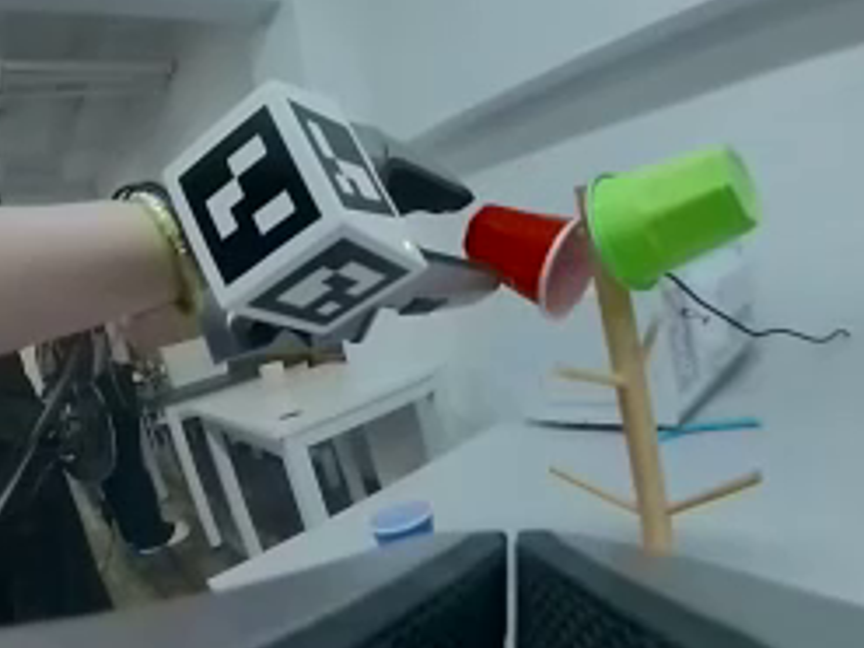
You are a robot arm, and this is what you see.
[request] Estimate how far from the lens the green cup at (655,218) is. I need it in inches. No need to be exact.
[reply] Around 10in.
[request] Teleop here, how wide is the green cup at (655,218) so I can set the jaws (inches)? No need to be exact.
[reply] I'd estimate 2in.
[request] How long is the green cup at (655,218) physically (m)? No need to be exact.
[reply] I'd say 0.09m.
